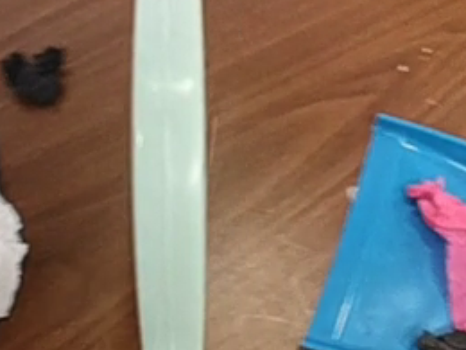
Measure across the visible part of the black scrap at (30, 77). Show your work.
Physical size ≈ 3.1 cm
Opposite edges: (4, 77), (61, 77)
Apparent size = 61 - 4 = 57 px
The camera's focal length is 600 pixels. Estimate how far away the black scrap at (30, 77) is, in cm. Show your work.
Distance = focal length · physical size / apparent size = 600 · 3.1 / 57 = 32.6 cm
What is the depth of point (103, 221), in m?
0.29
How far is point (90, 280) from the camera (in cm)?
27.8
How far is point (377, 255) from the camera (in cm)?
27.6
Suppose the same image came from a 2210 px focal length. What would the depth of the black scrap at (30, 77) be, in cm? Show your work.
Distance = focal length · physical size / apparent size = 2210 · 3.1 / 57 = 120.2 cm
